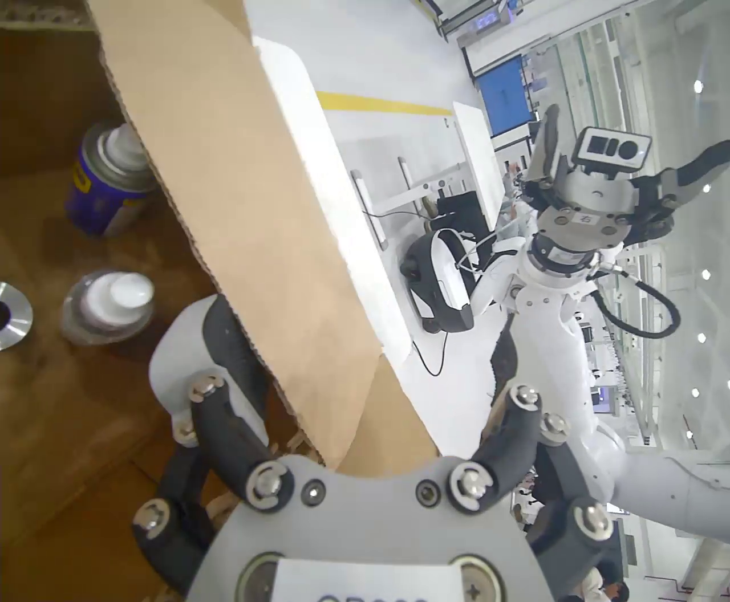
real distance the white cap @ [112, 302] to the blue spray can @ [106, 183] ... 0.077 m
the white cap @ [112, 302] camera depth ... 0.120 m
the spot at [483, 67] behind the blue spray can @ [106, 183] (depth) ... 4.807 m
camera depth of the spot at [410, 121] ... 2.394 m
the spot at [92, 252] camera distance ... 0.192 m
